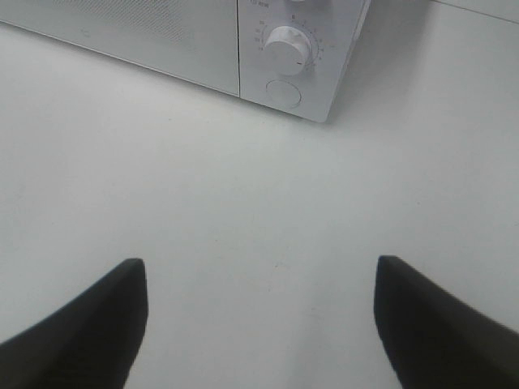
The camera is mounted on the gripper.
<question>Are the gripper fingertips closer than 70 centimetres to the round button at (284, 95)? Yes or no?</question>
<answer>yes</answer>
